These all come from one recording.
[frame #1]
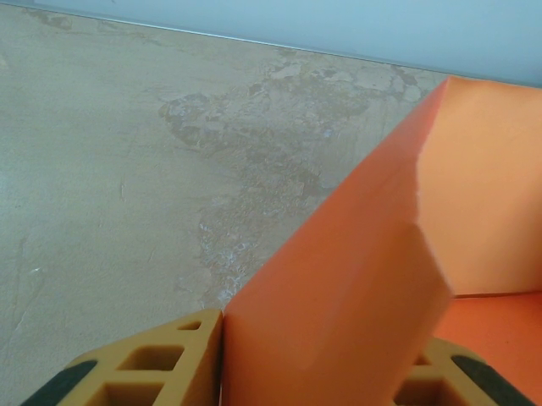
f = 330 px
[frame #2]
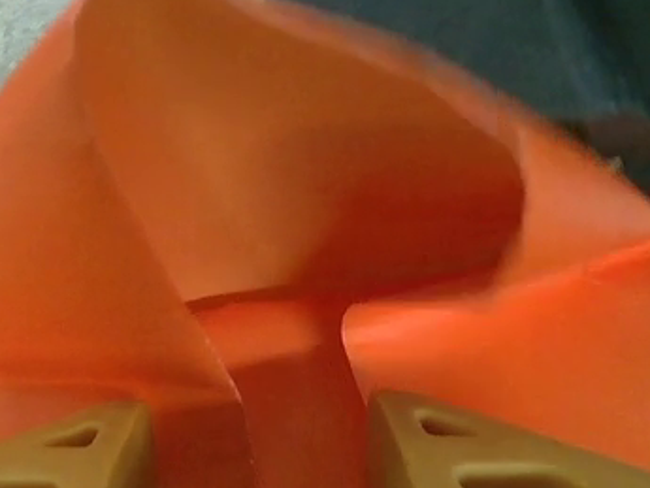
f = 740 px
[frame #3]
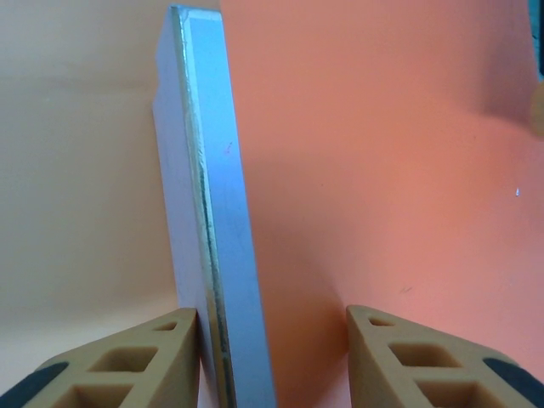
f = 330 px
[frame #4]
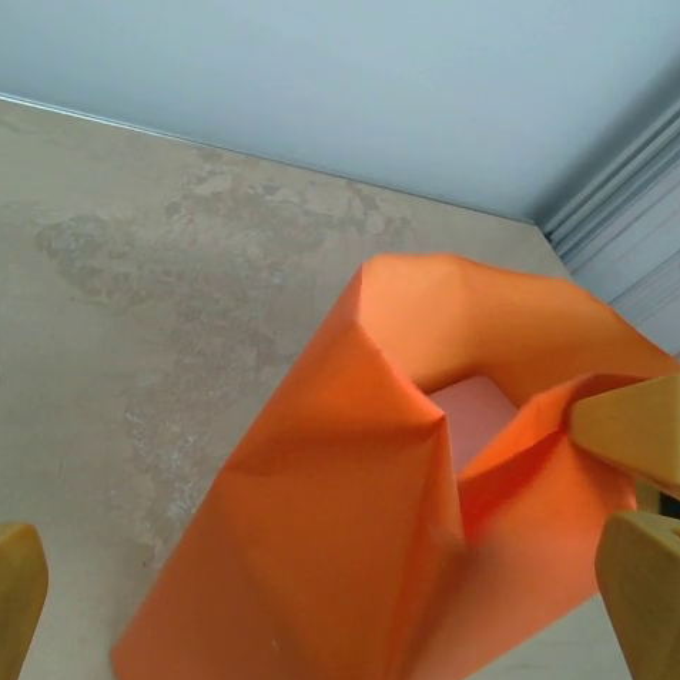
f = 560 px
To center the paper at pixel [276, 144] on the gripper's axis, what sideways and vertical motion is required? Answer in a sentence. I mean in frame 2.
Aligning the claw with the paper at pixel [276, 144] in the gripper's own frame takes 0.2 cm right and 3.6 cm up.
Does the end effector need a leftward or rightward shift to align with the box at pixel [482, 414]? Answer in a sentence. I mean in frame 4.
Aligning the TCP with the box at pixel [482, 414] requires a shift to the right.
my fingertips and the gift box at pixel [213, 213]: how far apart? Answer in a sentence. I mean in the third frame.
Measured at the fingertips, my distance to the gift box at pixel [213, 213] is 4.3 cm.
